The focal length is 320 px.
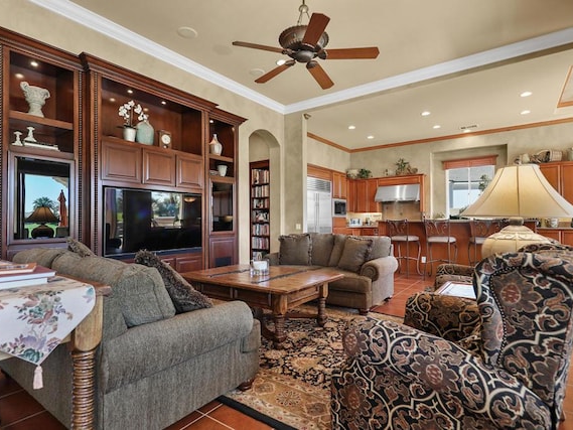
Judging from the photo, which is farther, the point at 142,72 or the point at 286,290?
the point at 142,72

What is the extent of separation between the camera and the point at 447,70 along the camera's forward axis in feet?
14.1

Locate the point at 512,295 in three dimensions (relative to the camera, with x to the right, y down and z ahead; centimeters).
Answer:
(73, 26, 103)

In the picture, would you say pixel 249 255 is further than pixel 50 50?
Yes

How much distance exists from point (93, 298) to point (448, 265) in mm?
3112

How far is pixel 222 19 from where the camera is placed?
3.45 meters

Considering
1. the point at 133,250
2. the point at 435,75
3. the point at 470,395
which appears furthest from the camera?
the point at 435,75

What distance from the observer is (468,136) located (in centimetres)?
764

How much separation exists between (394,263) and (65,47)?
448 centimetres

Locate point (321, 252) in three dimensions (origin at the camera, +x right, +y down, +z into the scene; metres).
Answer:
(0.50, 0.53, 4.53)

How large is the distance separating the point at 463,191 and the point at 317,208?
386 centimetres

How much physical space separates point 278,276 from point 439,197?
21.5 ft

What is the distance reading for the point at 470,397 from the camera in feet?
3.48

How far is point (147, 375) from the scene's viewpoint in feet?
5.03

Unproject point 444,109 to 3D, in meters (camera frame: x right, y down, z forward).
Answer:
(2.95, -1.97, 5.97)

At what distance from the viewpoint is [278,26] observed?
3.57 m

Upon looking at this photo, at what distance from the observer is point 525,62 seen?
13.7 ft

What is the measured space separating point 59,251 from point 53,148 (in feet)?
5.09

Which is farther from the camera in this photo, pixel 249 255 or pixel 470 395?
pixel 249 255

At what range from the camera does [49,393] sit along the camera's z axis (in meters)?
1.71

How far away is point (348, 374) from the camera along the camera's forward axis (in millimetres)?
1435

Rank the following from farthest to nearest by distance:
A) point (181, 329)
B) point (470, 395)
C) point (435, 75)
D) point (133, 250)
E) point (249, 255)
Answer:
point (249, 255) → point (435, 75) → point (133, 250) → point (181, 329) → point (470, 395)

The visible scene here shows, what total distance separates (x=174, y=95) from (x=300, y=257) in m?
2.66
